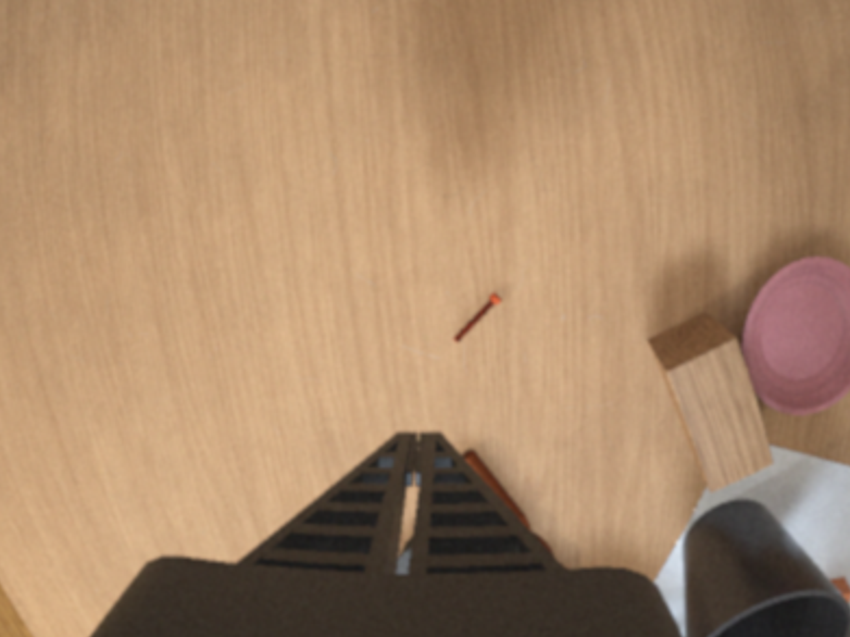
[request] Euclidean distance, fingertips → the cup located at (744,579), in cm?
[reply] 16.7
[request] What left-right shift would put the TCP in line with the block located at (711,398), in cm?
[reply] right 12.1
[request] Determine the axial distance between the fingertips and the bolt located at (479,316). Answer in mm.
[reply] 101
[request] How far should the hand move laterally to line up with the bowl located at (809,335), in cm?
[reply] right 19.7
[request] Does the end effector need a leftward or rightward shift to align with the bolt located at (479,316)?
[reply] right
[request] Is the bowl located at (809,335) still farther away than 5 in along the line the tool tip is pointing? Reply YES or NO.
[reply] NO
